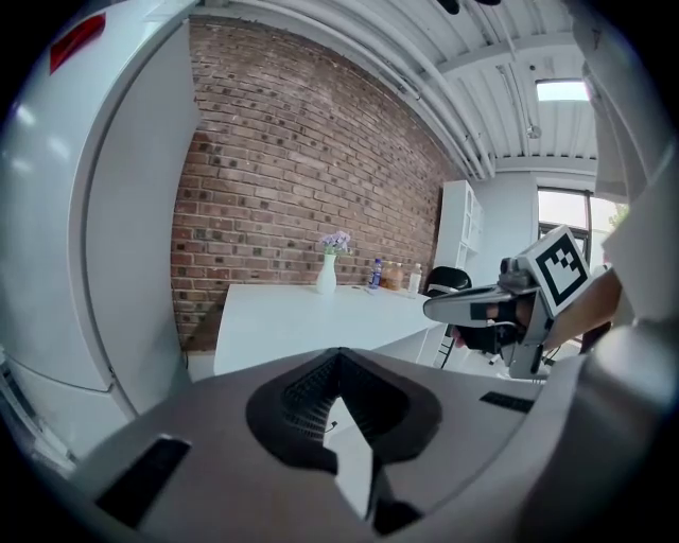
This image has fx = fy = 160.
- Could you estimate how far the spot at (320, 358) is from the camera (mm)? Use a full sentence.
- The distance between the lens and the spot at (320, 358) is 90 mm.
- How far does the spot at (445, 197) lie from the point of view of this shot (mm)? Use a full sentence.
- Seen from the camera, the spot at (445, 197) lies at a depth of 1479 mm.
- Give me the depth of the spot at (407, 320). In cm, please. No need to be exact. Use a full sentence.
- Looking through the camera, the spot at (407, 320) is about 61 cm away.
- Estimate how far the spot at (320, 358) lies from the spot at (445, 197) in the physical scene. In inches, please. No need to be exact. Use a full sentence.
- In the real scene, the spot at (445, 197) and the spot at (320, 358) are separated by 80 in, point to point.
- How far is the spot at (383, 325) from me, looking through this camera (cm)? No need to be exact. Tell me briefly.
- The depth of the spot at (383, 325) is 55 cm.
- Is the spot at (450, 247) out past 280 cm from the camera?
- No
